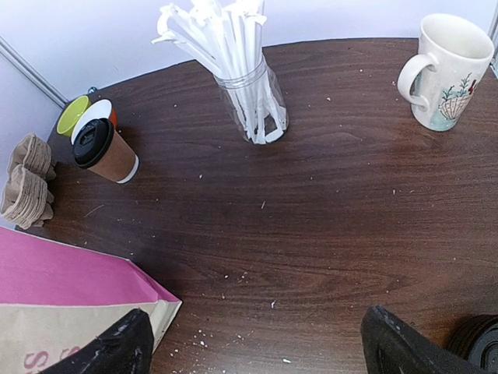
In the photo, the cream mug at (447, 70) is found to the right of the gripper.
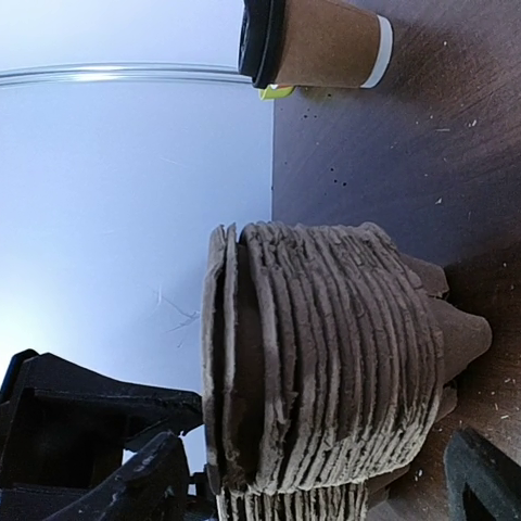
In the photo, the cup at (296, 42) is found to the left of the gripper.
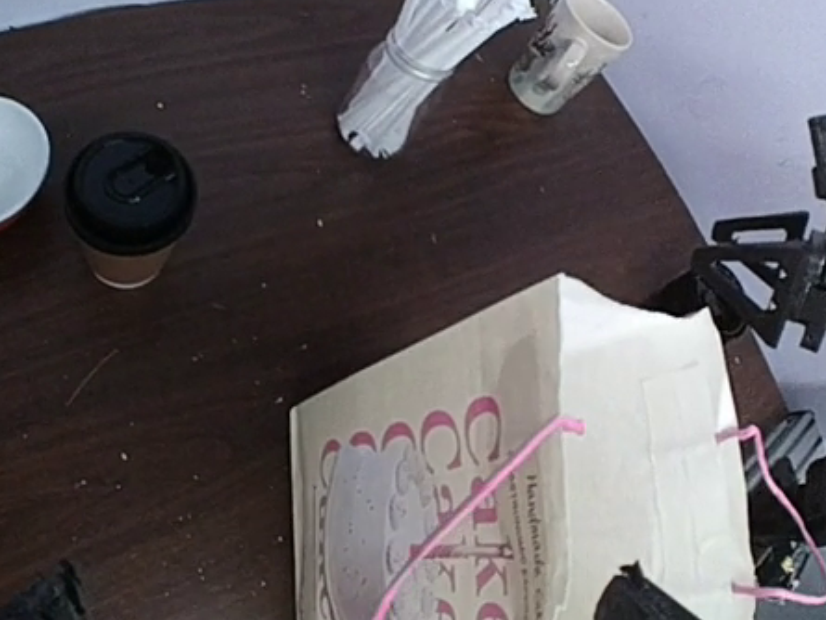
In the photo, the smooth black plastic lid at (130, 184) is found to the left of the gripper.
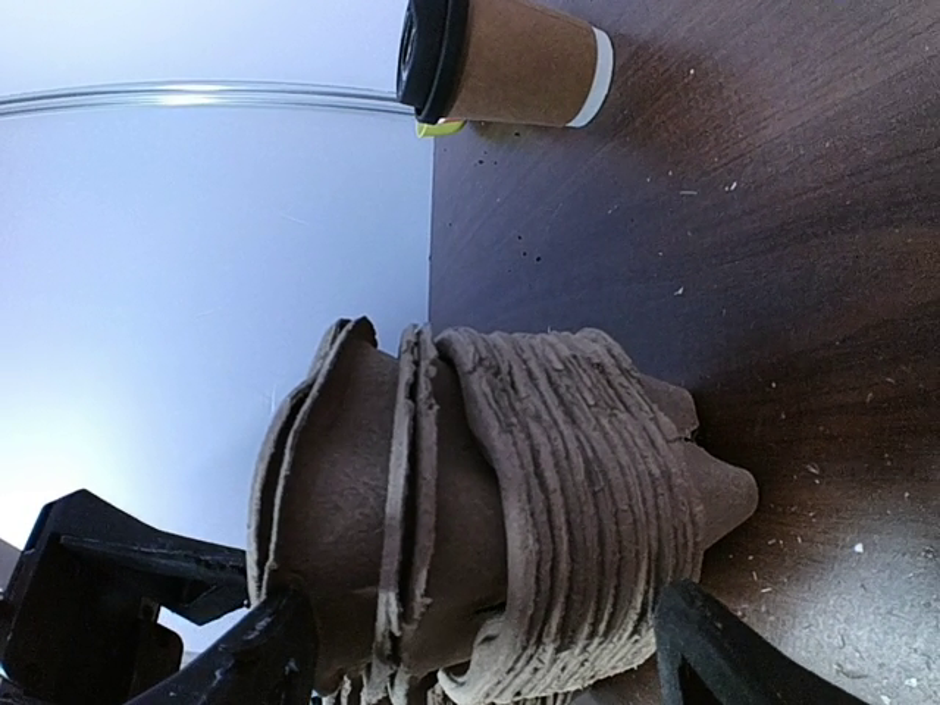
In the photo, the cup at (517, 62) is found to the right of the gripper.
